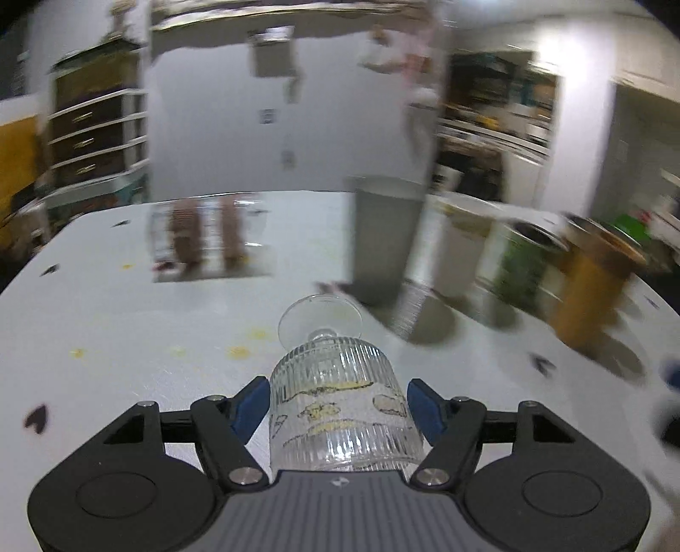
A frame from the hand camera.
Input: Depth check: which is nearer the camera, the point at [220, 452] or the white table at [128, 340]?
Output: point at [220, 452]
Input: Check whether the distance from the camera to the point at [548, 168] is below 130 cm. Answer yes or no.
Output: no
Input: Need to know the nearer one: the point at [261, 480] or the point at [460, 289].
Output: point at [261, 480]
Input: How far from the camera would you say the point at [132, 325] is? Measure in centimetres. No need to be exact. Leave out the unit.
Output: 26
Input: Work out how far the point at [117, 334] is from the camera's viewpoint. Measure in centimetres. No need to be exact. Leave out the unit.
Output: 24
Input: depth from camera for the point at [364, 197]
Measure in centimetres. No need to be exact. Leave out the unit.
Output: 24
Input: Taking depth into account, what's the distance between the point at [364, 197] and the white table at [128, 340]? Measure in centimetres. No need to be exact. Leave out the unit.
Output: 24
